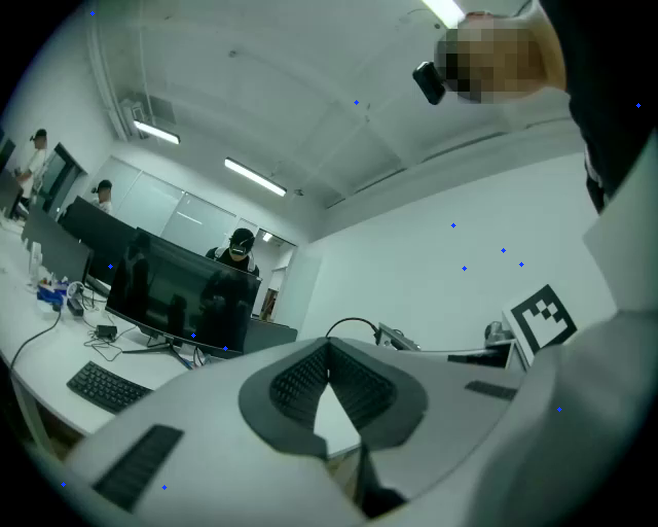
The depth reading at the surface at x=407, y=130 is 1.59 m.
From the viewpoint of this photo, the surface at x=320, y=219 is 3.70 m away.
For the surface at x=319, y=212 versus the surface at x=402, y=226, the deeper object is the surface at x=319, y=212.
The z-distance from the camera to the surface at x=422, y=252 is 1.30 m.
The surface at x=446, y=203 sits 1.22 m from the camera.
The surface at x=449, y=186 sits 1.44 m from the camera.
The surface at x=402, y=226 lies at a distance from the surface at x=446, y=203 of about 0.51 m.
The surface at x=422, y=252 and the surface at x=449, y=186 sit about 0.99 m from each other.
